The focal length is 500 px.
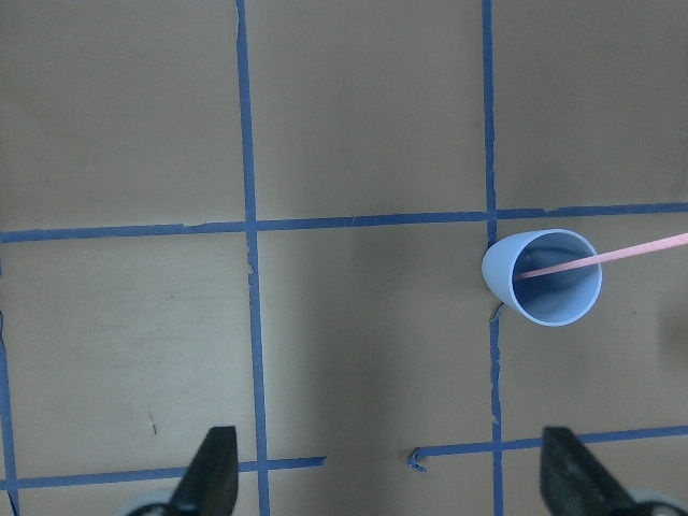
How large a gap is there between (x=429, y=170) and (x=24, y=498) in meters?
0.51

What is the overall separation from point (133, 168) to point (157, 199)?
3.6cm

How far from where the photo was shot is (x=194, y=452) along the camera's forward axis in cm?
48.9

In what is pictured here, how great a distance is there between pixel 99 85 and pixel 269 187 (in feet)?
0.60

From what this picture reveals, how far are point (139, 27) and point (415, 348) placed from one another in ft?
1.33

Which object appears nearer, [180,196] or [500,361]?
[180,196]

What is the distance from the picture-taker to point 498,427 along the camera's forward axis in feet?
1.68

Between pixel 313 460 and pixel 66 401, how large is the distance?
0.24 meters

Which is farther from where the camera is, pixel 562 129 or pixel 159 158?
pixel 562 129

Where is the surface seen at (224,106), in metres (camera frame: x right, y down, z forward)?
(-0.117, -0.146, 0.476)

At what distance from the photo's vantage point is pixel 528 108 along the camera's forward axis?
1.640ft

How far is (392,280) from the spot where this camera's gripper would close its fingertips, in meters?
0.34

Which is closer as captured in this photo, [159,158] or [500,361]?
[159,158]

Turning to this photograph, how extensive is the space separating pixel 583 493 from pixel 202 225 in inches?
16.50

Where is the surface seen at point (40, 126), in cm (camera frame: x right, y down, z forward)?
(-28.5, -12.4, 46.2)

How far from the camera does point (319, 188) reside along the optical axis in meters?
0.49

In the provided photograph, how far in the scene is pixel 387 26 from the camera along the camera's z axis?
1.589 ft

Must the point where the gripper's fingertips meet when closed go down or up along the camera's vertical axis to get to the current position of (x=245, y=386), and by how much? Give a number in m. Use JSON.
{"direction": "down", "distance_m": 0.067}

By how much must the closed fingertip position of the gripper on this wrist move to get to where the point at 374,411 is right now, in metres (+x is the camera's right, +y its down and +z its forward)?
(0.015, 0.095, 0.341)

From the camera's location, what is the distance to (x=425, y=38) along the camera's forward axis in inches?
19.22

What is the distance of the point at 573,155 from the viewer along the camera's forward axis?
506 mm

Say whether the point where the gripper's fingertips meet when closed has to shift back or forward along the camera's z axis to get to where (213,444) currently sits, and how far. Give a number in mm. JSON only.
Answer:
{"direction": "back", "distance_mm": 27}

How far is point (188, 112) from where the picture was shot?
1.552 feet

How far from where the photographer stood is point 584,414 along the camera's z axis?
520mm

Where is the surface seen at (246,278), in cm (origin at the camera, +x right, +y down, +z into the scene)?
(-9.7, 1.9, 48.5)
